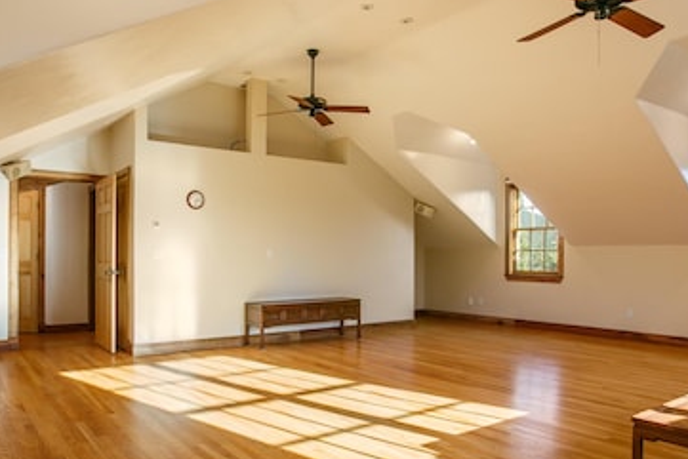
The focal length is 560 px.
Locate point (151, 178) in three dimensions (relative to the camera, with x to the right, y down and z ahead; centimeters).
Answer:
(-224, -59, 662)

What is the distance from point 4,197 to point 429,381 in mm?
5263

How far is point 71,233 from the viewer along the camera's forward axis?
8.76 meters

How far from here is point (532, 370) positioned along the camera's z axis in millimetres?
5529

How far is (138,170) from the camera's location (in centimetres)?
654

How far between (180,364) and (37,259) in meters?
3.85

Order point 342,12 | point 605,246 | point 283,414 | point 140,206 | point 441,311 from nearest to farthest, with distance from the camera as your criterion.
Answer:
point 283,414 → point 342,12 → point 140,206 → point 605,246 → point 441,311

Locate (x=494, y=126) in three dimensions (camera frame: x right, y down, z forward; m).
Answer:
(1.77, -1.20, 6.55)

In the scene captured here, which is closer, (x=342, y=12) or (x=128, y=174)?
(x=342, y=12)

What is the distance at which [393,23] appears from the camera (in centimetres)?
524

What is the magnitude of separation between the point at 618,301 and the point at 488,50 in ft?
14.0

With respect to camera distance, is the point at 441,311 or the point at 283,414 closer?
the point at 283,414

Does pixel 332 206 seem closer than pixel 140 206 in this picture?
No

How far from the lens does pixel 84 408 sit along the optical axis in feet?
13.9

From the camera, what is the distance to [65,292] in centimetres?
856

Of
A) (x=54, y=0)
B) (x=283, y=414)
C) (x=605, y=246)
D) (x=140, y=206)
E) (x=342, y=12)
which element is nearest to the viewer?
(x=54, y=0)

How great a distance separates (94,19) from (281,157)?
5622 millimetres

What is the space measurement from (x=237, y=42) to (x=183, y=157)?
309 cm

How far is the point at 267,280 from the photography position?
7.45m

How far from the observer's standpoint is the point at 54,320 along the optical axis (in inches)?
332

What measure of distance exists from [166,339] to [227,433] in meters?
3.24

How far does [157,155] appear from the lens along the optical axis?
666 centimetres

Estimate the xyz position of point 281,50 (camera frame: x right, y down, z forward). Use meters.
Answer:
(-0.67, -1.91, 6.11)
